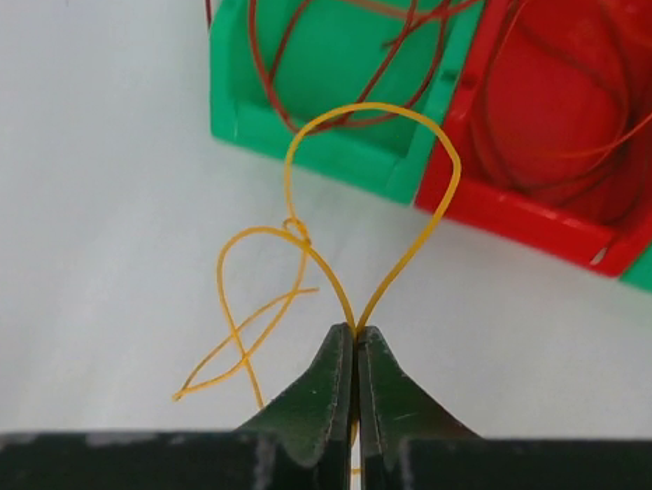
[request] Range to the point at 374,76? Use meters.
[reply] Somewhere near 0.337 m.
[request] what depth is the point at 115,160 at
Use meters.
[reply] Estimated at 0.352 m.
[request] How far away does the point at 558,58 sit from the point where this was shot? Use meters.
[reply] It's about 0.332 m away.
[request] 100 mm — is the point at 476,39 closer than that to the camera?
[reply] No.
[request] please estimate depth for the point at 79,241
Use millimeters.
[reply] I'd estimate 348 mm.
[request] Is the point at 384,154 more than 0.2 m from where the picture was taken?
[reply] Yes.
